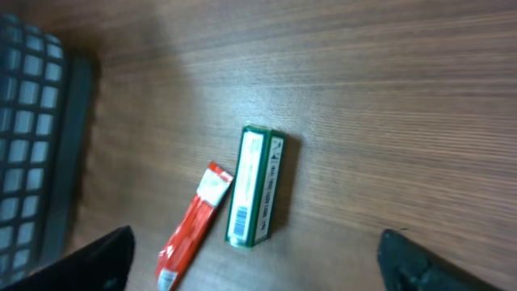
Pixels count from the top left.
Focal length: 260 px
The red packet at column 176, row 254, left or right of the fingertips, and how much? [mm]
left by 78 millimetres
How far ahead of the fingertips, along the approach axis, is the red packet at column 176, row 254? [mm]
114 millimetres
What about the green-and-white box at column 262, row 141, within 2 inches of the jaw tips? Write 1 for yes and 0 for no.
0
